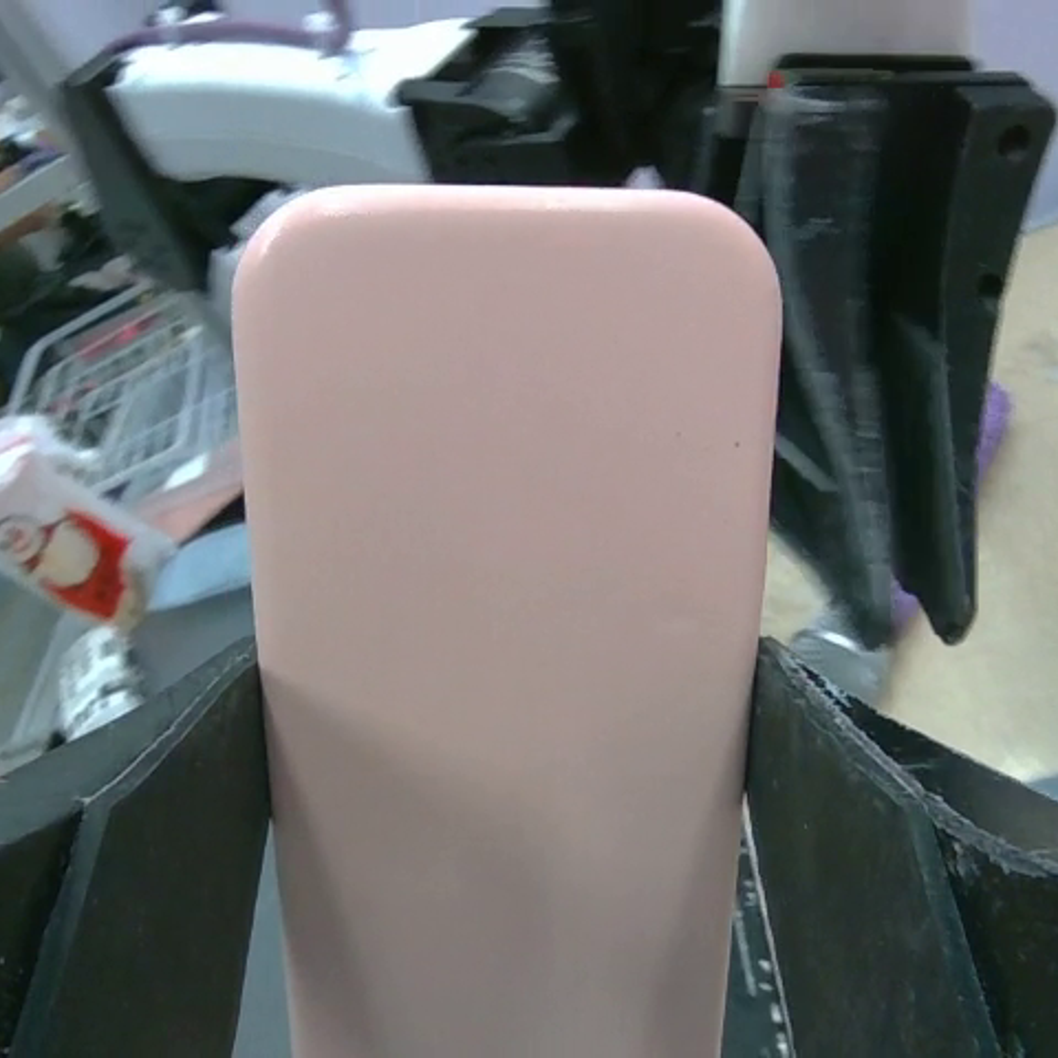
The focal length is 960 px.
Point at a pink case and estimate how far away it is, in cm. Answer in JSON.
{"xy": [512, 340], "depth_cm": 11.7}
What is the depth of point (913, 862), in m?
0.083
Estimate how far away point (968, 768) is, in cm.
9.2
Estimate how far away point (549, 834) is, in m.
0.137
